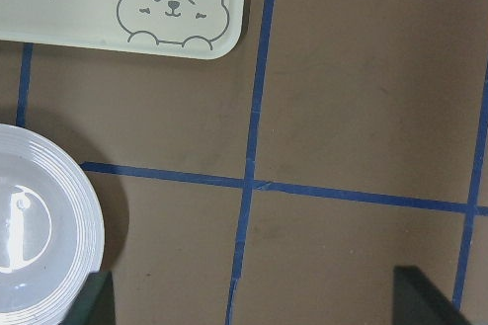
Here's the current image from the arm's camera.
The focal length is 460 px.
<question>What is the depth gap between the gripper fingertips and the bear, along the approach direction only?</question>
<answer>331 mm.</answer>
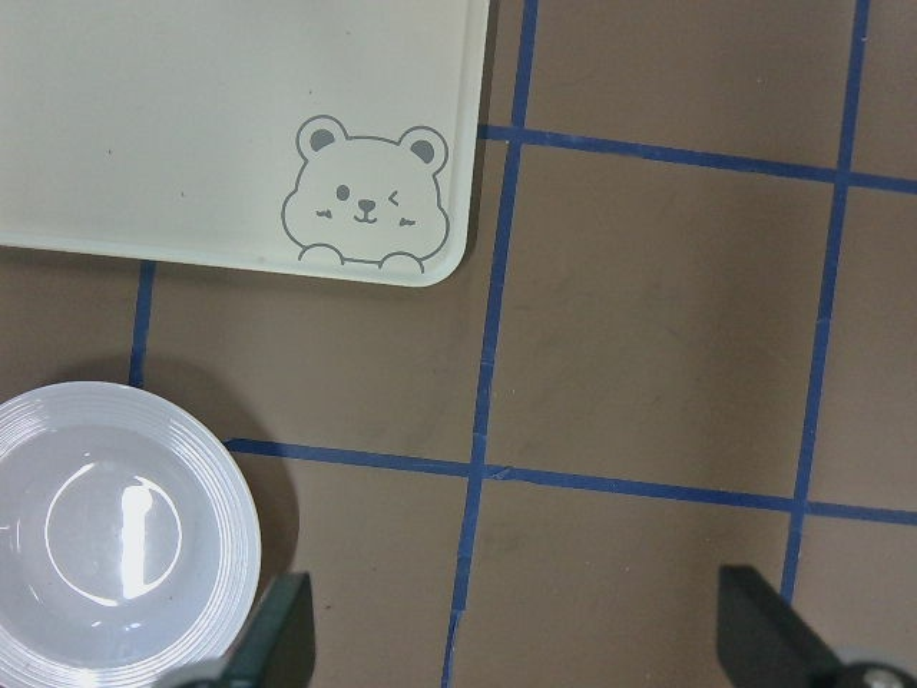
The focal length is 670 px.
<question>What is the depth gap between the gripper fingertips and the bear, along the approach direction only?</question>
<answer>321 mm.</answer>
